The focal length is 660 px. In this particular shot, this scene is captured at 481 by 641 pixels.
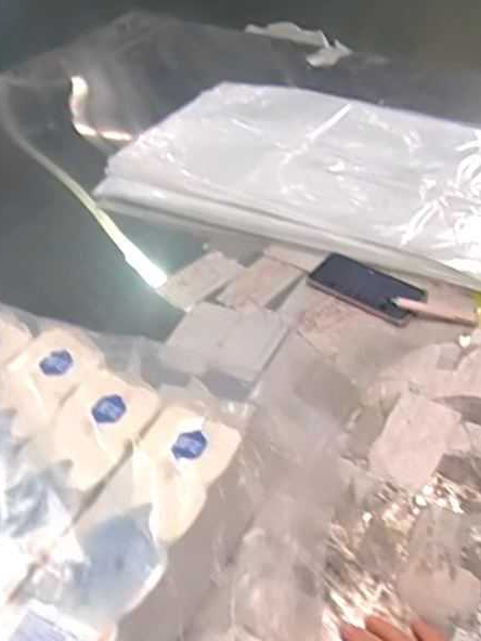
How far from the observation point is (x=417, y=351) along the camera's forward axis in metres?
0.851

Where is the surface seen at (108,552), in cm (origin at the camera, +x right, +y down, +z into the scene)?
(-10.6, 18.8, 55.5)

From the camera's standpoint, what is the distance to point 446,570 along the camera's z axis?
0.646m

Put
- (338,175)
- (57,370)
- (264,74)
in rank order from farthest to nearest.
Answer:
(264,74) > (338,175) > (57,370)

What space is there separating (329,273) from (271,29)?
1.207m

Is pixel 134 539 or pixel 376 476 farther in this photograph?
pixel 376 476

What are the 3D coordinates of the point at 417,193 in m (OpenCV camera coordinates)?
(0.296, -0.213, 1.070)

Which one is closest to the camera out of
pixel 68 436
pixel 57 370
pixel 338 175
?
pixel 68 436

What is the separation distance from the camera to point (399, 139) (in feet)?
3.822

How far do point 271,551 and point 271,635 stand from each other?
7.7 cm

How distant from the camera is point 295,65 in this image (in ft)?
5.076

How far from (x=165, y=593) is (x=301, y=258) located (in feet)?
1.885

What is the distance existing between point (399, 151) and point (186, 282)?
46.5 cm

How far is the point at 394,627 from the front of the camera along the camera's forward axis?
604mm

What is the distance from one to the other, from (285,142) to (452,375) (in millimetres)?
617

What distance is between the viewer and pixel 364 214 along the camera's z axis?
3.400ft

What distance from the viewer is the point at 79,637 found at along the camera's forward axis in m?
0.510

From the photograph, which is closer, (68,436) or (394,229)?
(68,436)

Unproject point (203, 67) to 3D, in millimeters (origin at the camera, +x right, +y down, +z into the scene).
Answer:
(-92, -636, 1638)

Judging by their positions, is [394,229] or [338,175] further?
[338,175]

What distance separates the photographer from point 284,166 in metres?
1.161

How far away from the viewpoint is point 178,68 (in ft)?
5.485

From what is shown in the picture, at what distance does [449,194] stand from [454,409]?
1.438ft
